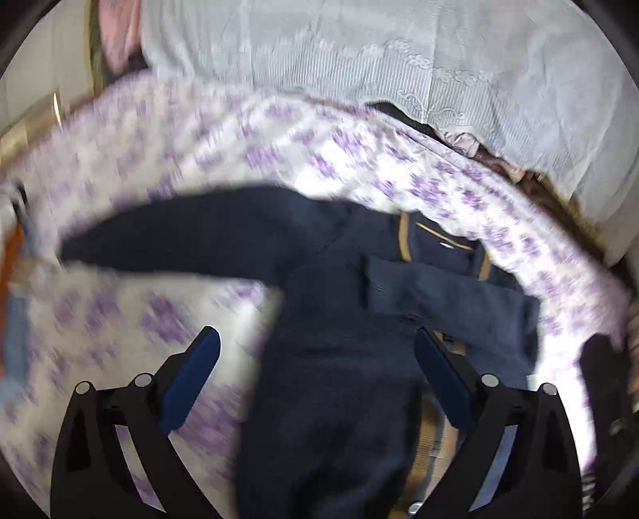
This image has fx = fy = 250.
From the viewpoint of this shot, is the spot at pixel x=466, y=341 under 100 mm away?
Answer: No
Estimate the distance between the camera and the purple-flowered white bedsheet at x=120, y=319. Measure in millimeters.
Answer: 165 mm, roughly.
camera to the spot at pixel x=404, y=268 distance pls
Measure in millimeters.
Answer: Looks like 268 mm.
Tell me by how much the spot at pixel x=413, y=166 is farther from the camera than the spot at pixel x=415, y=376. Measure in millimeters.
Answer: 199 mm more distance.
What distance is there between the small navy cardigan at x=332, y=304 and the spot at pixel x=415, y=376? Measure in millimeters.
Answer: Roughly 105 mm.
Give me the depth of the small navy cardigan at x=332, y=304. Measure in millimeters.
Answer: The depth is 222 mm.
